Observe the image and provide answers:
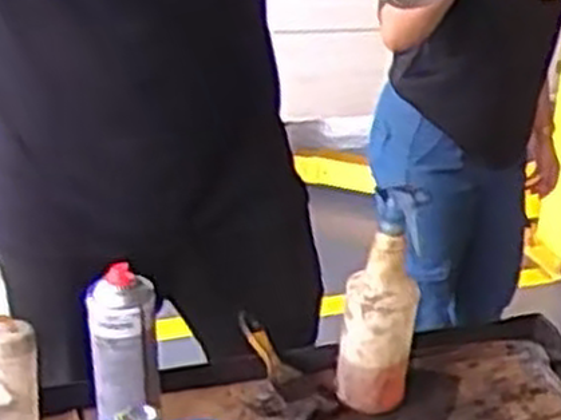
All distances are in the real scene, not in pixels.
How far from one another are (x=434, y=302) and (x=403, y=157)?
329 millimetres

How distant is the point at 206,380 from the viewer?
1.220 meters

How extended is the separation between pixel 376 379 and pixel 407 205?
0.213m

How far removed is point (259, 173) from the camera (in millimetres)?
1191

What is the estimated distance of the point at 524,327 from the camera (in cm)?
134.8

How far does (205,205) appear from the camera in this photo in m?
1.206

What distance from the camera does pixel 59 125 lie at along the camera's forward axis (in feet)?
3.773

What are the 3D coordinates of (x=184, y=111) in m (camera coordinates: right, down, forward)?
(-0.103, -0.107, 1.153)

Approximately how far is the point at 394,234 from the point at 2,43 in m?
0.447

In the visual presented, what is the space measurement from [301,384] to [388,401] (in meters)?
0.103

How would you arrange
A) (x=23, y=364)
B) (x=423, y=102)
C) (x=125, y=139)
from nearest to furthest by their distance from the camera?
(x=23, y=364)
(x=125, y=139)
(x=423, y=102)

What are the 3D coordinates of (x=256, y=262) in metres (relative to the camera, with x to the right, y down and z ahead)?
(-0.028, 0.064, 1.257)

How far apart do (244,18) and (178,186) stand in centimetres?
22.1

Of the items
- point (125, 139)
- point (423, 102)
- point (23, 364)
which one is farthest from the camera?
point (423, 102)

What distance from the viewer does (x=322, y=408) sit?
3.786 ft

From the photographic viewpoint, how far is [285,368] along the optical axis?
46.44 inches

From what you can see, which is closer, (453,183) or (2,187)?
(2,187)

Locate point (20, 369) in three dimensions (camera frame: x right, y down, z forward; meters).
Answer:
(-0.225, 0.141, 0.940)

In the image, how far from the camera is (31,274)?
1.205 m

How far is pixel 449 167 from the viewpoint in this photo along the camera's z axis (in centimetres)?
192.8

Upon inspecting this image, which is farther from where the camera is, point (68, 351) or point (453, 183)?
point (453, 183)

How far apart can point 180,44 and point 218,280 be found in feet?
1.031

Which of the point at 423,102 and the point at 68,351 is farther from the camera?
the point at 423,102
